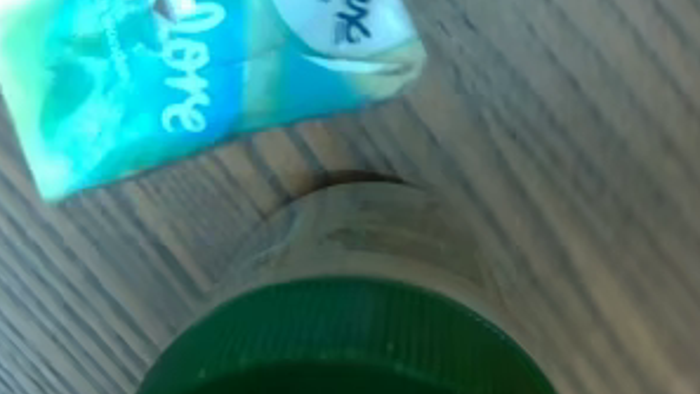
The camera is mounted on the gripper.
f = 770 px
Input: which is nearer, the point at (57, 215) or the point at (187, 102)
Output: the point at (187, 102)
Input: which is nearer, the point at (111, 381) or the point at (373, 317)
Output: the point at (373, 317)
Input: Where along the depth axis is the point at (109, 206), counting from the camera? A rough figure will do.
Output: 17 cm
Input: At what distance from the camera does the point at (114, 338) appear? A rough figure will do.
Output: 17 cm
